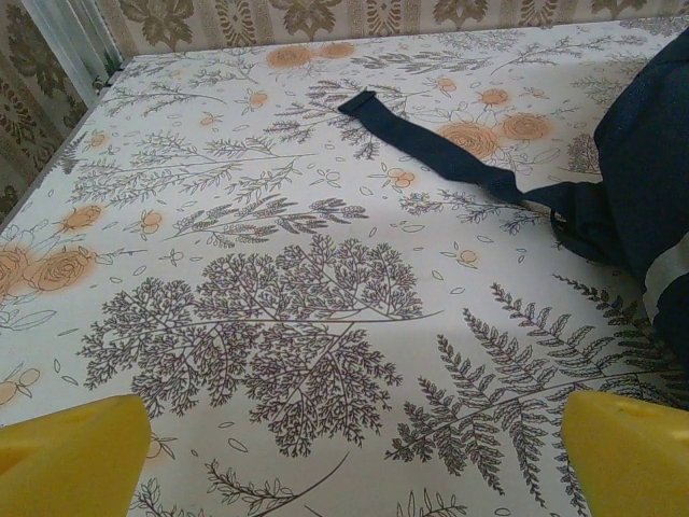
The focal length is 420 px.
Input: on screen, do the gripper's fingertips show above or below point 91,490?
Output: In the photo, the gripper's fingertips are above point 91,490.
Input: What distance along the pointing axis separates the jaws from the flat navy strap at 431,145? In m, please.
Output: Around 0.191 m forward.
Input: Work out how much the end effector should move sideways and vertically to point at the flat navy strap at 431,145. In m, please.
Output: 0.048 m to the right and 0.022 m up, roughly.
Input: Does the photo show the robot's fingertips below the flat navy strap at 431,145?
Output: Yes.
